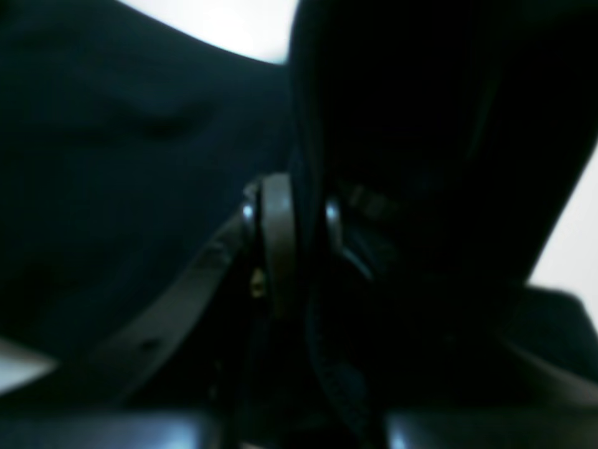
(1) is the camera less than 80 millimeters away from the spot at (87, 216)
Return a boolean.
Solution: False
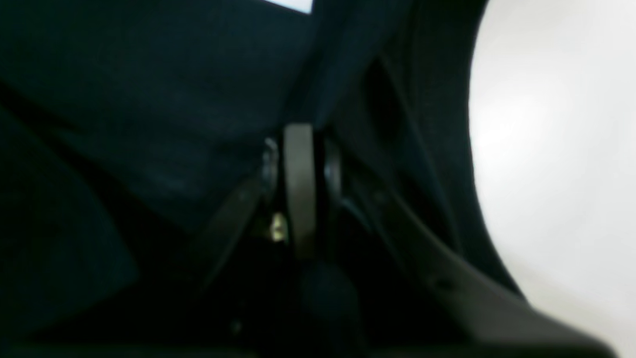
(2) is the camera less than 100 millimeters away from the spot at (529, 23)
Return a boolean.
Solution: False
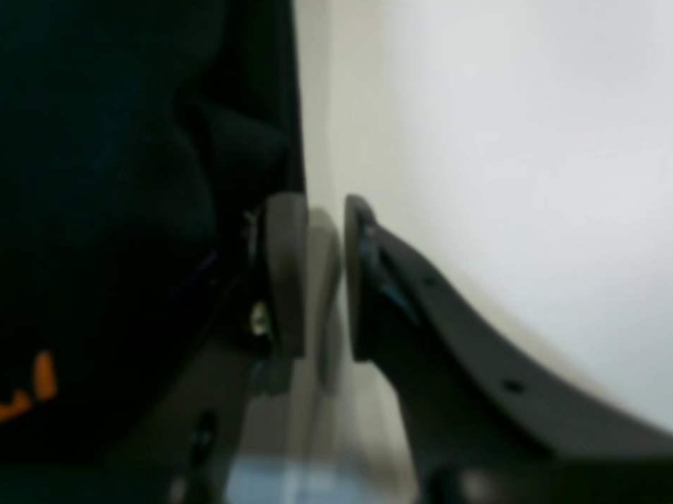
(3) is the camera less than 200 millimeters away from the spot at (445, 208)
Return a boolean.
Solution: True
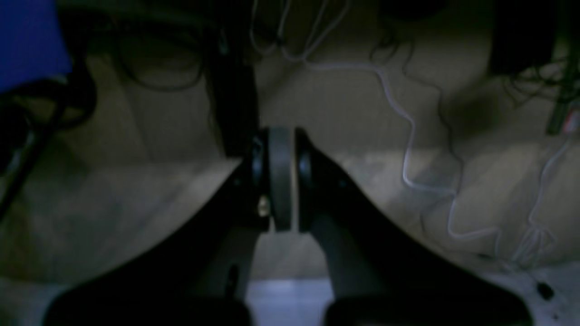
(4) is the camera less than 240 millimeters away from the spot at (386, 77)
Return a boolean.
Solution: False
